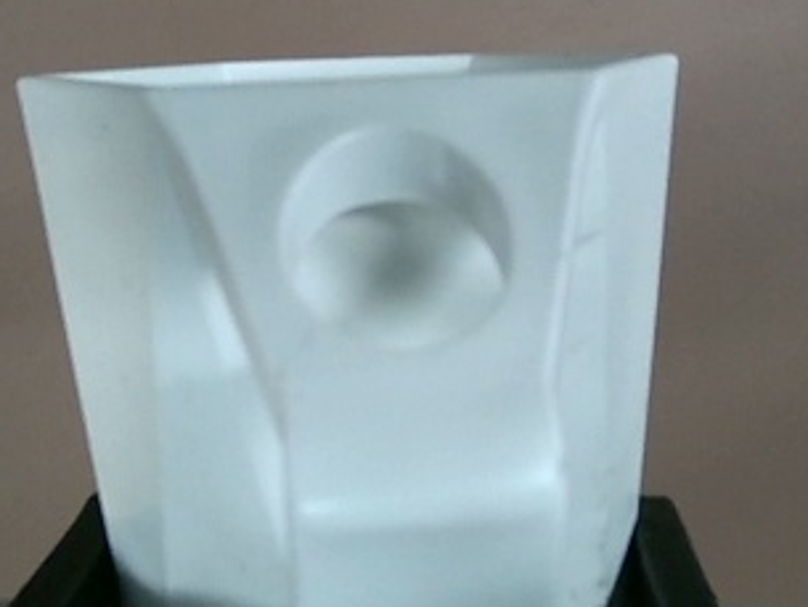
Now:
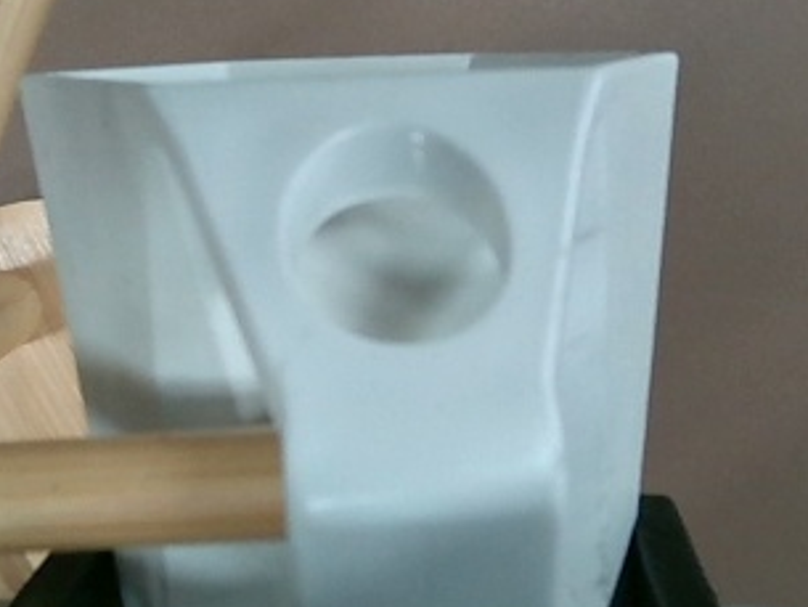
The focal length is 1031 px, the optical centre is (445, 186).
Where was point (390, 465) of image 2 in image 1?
moved
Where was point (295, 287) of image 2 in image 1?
moved
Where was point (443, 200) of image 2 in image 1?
moved
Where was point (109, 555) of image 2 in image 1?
on the gripper
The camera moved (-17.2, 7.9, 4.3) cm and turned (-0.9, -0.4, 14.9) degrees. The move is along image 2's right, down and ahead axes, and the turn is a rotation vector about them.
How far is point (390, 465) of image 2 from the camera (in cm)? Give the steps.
In image 1: it moved, so can't triangulate
Estimated depth: about 10.8 cm
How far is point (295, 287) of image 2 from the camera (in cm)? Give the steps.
In image 1: it moved, so can't triangulate
Estimated depth: about 11.3 cm
